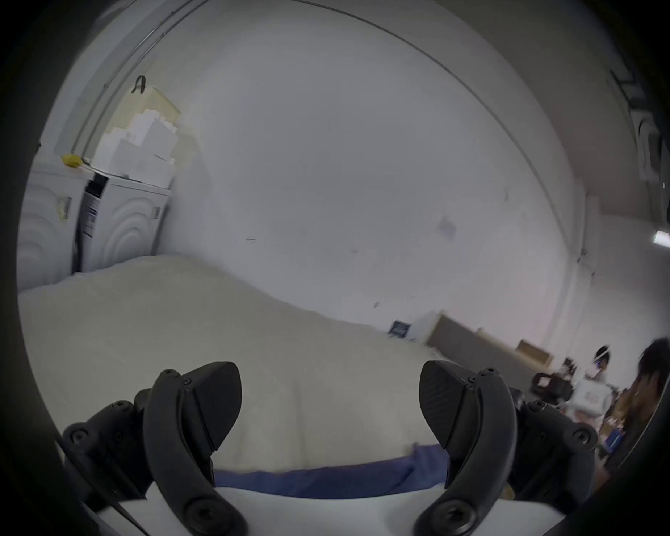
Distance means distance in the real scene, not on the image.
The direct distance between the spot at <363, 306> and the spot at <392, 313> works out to 10.4 in.
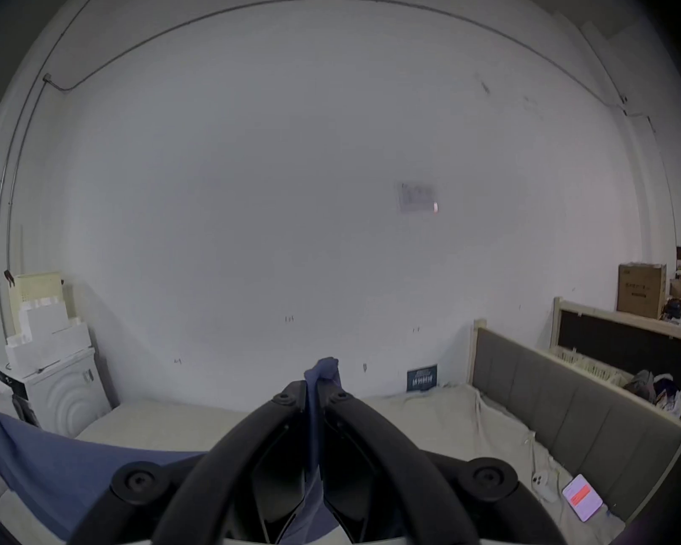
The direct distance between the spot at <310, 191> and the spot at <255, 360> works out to 33.6 in.
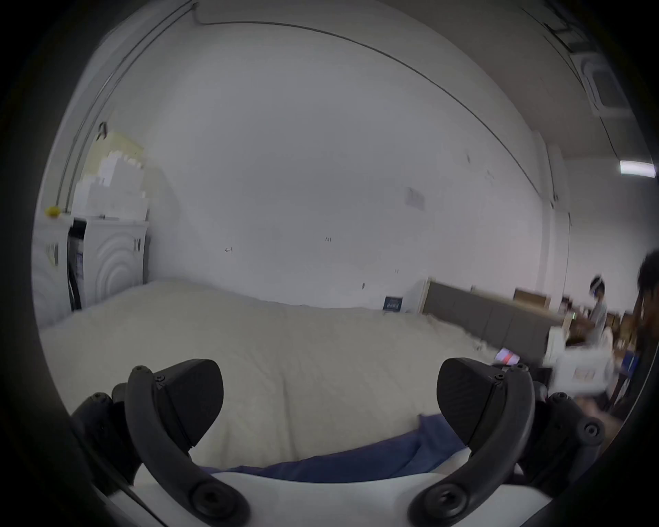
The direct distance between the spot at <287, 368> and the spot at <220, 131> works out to 59.2 in.
